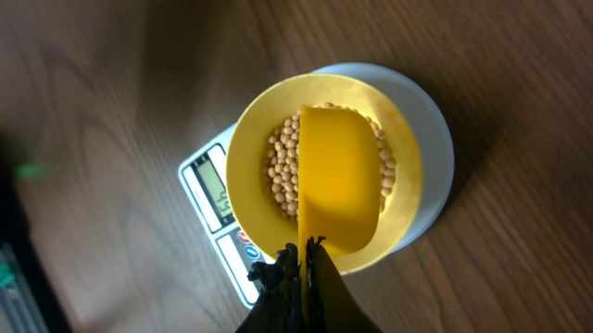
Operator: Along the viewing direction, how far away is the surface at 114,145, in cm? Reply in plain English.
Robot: The surface at 114,145 is at a depth of 32.7 centimetres.
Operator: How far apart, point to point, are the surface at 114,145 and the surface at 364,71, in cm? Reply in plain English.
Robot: The distance from the surface at 114,145 to the surface at 364,71 is 27.6 centimetres.
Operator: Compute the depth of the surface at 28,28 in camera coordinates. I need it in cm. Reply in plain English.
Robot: The camera is separated from the surface at 28,28 by 35.9 centimetres.
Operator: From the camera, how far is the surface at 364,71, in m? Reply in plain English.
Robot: From the viewpoint of this photo, the surface at 364,71 is 0.208 metres away.
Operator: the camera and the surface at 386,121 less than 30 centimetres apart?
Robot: Yes.
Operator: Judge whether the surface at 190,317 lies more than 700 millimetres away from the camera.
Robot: No.
